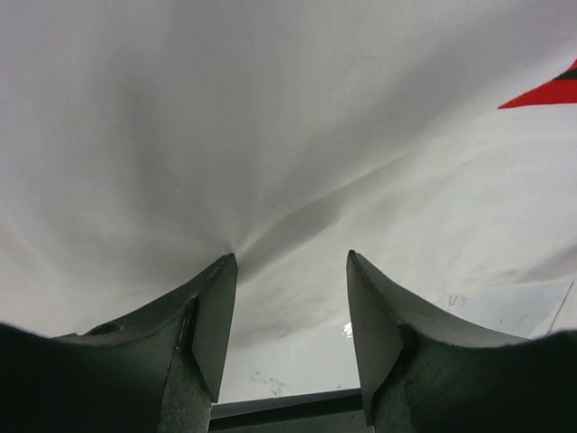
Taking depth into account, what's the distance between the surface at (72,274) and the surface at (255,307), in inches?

They're about 3.3 inches apart.

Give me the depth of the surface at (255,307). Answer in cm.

18.0 centimetres, roughly.

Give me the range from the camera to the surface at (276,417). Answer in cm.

It's 26.0 centimetres away.

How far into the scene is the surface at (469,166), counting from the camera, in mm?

I'd say 164 millimetres.

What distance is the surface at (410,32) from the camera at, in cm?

I'd estimate 11.9 centimetres.

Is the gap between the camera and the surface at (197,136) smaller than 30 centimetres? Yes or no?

Yes.

